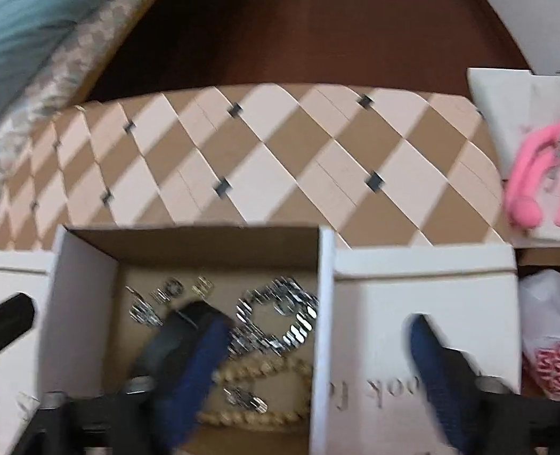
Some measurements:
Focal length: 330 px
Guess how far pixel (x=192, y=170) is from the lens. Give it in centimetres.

around 27.8 cm

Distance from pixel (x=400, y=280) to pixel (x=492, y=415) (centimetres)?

around 16.2 cm

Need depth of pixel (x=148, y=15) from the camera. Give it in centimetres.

around 128.1 cm

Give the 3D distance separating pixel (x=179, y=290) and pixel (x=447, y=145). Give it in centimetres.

around 24.7 cm

